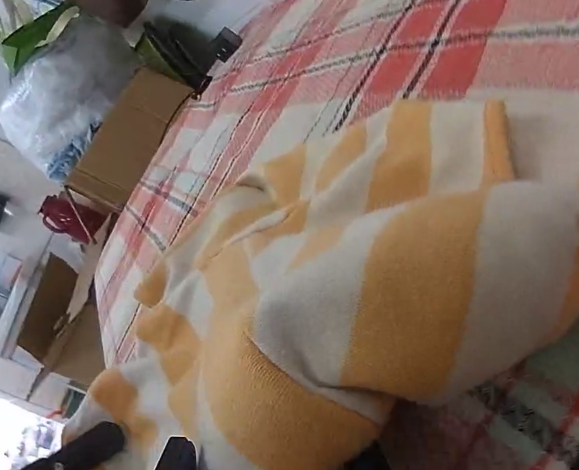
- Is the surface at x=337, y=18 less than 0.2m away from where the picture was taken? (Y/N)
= N
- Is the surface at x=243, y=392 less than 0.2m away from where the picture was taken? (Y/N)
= Y
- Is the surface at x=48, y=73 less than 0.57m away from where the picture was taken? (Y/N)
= N
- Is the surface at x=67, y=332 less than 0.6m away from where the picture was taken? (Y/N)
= N
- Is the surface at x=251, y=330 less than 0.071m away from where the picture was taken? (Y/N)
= N
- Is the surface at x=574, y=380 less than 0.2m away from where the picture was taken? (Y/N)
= Y
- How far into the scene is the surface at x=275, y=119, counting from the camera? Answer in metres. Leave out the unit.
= 0.359
